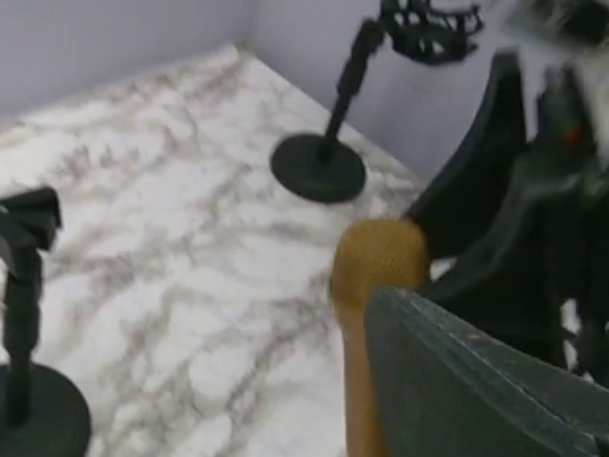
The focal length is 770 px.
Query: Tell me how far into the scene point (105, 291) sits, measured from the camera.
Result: 0.666 metres.
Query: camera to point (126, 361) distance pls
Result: 0.621 metres.
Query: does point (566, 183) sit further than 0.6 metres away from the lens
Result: No.
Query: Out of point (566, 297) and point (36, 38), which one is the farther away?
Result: Point (36, 38).
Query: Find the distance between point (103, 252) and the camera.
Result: 0.700 metres.
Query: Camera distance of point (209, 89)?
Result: 0.944 metres.
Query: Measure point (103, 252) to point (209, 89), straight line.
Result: 0.319 metres.
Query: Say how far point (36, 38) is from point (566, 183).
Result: 0.642 metres.
